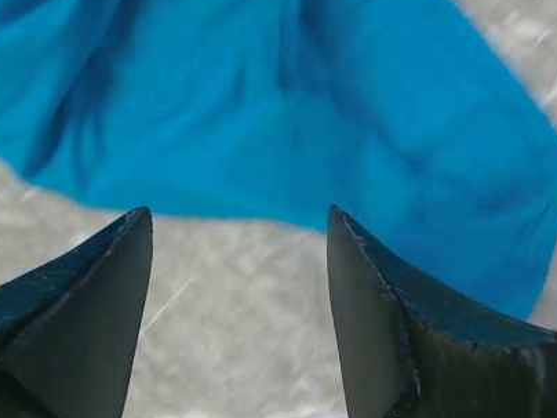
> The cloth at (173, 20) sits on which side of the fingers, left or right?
I'd say left.
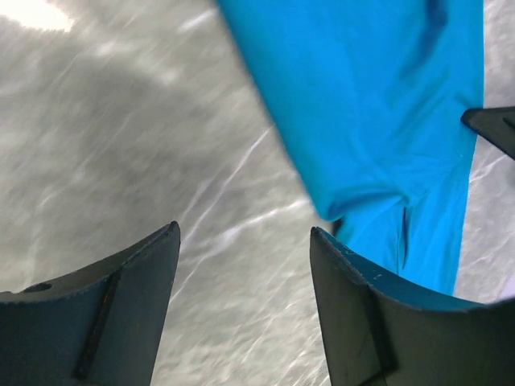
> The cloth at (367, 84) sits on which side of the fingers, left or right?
I'd say right.
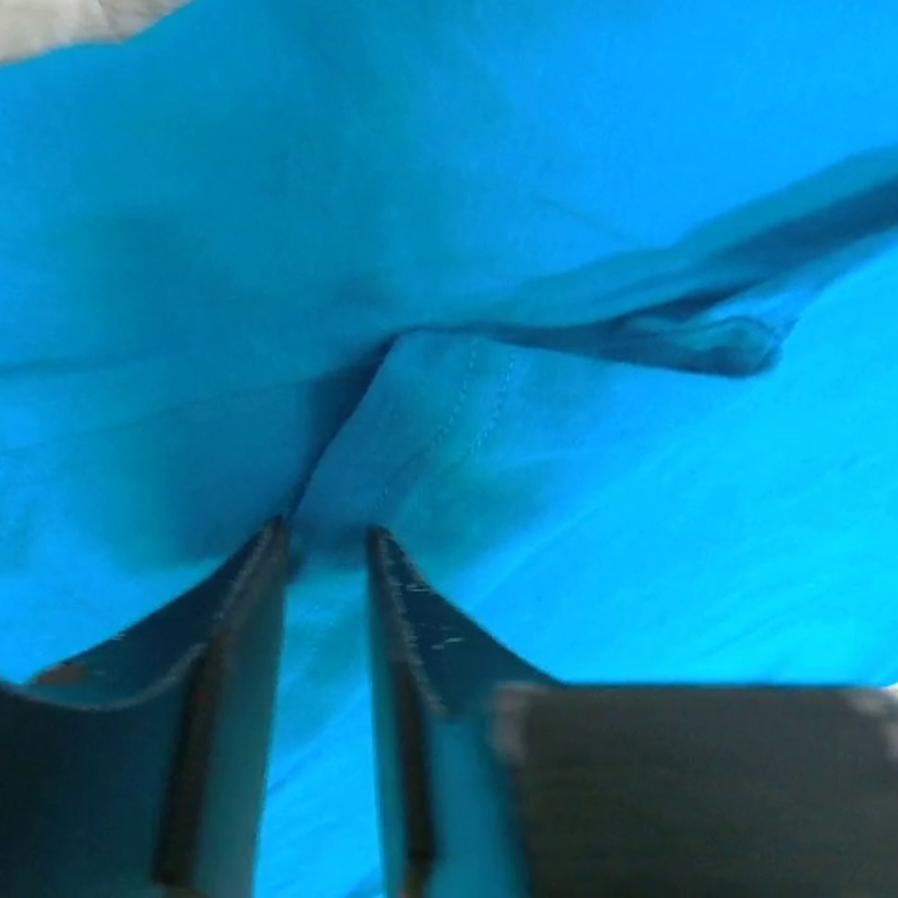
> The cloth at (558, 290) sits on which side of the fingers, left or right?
I'd say right.
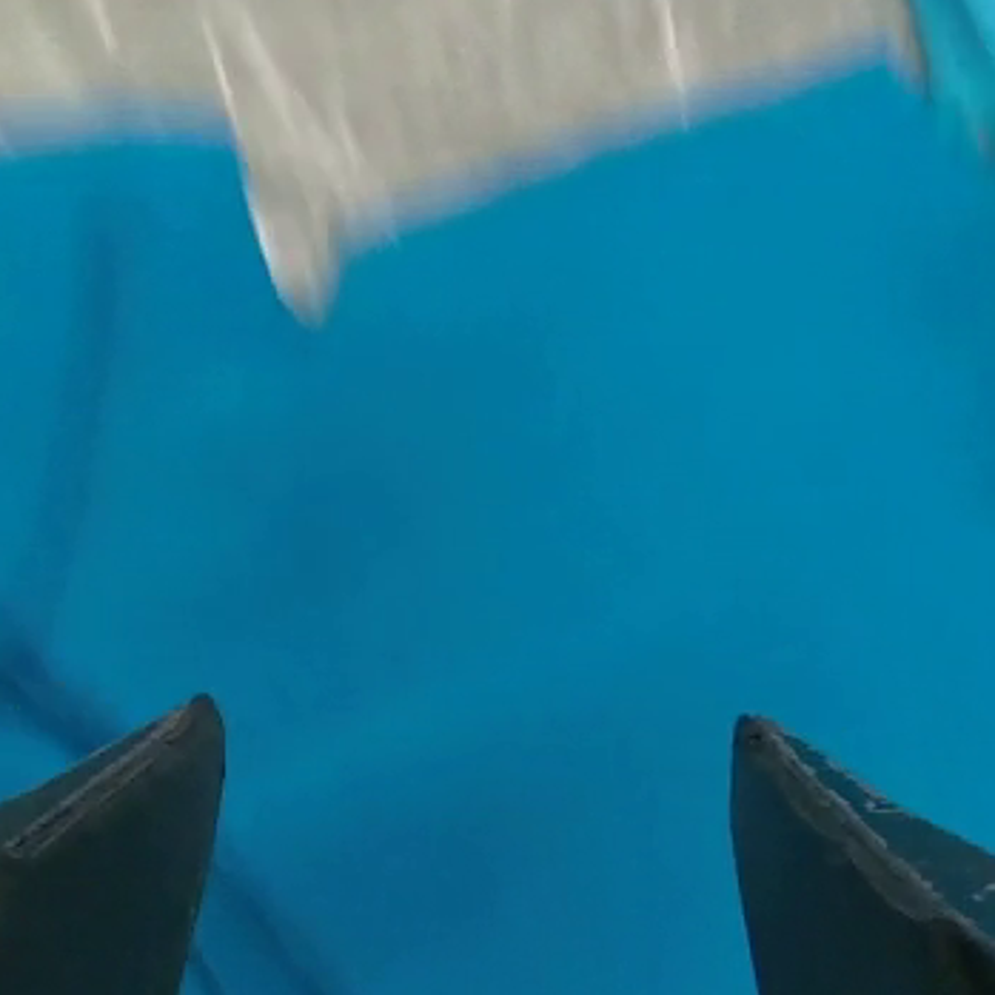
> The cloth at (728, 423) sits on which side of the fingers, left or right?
I'd say right.
